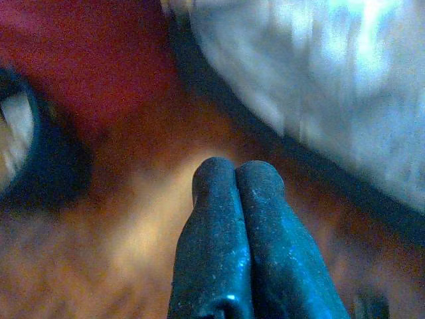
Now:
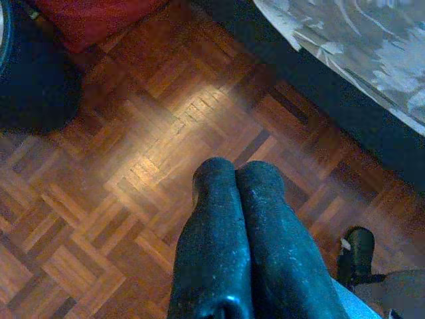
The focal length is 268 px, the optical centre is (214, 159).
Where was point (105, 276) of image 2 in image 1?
out of view
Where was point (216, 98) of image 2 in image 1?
hidden
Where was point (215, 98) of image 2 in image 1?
hidden
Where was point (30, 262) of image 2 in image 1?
out of view
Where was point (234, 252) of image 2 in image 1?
on the gripper
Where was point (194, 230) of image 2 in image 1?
on the gripper
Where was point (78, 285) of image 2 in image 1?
out of view
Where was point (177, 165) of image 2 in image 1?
hidden
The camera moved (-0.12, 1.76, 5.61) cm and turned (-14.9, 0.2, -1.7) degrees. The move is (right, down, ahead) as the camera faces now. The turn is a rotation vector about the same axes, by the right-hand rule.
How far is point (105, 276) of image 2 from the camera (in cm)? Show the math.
In image 1: out of view, so can't triangulate
Depth by eye ≈ 65.7 cm
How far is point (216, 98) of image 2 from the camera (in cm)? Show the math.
In image 1: hidden, so can't triangulate
Depth by eye ≈ 67.5 cm
